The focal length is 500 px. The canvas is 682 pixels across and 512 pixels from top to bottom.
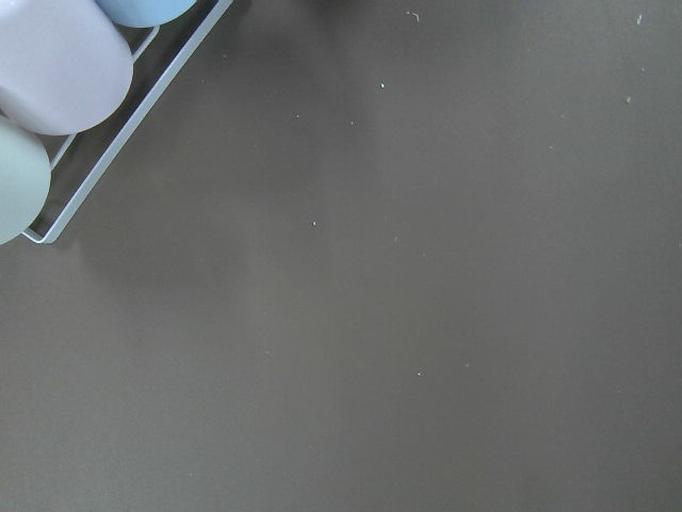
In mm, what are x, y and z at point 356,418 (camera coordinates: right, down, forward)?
(11, 115, 358)

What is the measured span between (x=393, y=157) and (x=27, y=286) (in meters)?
0.274

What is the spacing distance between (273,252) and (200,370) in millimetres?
99

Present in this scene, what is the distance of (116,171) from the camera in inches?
13.63

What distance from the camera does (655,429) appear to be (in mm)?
366

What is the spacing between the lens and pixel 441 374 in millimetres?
359

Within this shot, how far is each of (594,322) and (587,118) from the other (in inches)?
5.79

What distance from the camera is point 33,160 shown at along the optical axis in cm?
25.6

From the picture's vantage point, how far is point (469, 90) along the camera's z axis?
352 mm

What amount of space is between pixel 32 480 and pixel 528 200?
408 millimetres

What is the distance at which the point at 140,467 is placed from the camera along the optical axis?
1.164ft

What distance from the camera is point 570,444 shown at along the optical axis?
1.196 feet

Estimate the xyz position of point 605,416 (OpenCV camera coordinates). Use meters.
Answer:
(0.195, 0.116, 0.364)

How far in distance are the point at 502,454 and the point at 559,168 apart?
0.213m

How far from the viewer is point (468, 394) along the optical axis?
0.360 m

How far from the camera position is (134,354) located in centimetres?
35.1

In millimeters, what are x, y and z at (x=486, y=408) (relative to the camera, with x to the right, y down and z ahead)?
(106, 109, 361)

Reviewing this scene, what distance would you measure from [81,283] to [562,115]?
1.184ft
